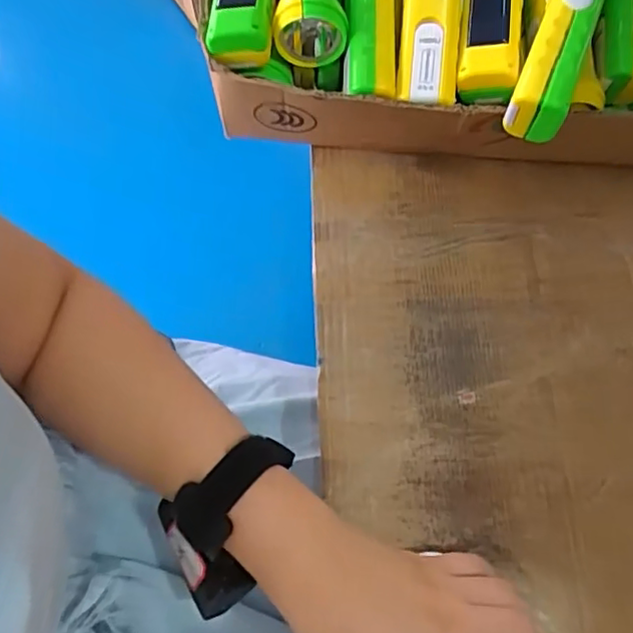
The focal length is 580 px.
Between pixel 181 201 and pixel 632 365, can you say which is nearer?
pixel 632 365

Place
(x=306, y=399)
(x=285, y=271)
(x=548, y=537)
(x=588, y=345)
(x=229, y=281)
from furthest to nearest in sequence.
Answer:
(x=229, y=281) > (x=285, y=271) > (x=306, y=399) > (x=588, y=345) > (x=548, y=537)

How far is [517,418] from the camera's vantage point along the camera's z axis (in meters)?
0.388

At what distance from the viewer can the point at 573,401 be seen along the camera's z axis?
1.287 feet

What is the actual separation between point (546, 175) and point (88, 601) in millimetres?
418

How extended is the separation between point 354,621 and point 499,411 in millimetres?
167

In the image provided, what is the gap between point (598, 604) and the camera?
36.2 cm

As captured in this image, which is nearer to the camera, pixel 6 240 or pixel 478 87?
pixel 6 240

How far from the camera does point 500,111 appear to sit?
38.8 cm

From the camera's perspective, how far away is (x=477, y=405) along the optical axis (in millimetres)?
391

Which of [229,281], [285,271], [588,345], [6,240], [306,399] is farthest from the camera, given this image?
[229,281]

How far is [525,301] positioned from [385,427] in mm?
139

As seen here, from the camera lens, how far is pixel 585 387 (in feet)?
1.300

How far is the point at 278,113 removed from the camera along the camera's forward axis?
41.9 cm

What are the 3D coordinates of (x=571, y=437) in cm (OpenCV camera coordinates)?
(16.9, 7.9, 38.5)

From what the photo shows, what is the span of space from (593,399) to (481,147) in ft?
0.661

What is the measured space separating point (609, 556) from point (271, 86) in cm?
37.3

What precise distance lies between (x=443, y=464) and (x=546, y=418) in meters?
0.077

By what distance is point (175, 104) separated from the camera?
1.792 meters

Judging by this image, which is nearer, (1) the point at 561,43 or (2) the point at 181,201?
(1) the point at 561,43

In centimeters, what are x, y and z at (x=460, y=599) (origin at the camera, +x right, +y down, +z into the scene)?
(7.4, 14.3, 30.3)

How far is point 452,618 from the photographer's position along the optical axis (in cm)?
29.3

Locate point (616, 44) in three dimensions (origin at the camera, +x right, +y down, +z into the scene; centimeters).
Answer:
(21.5, -19.5, 39.8)
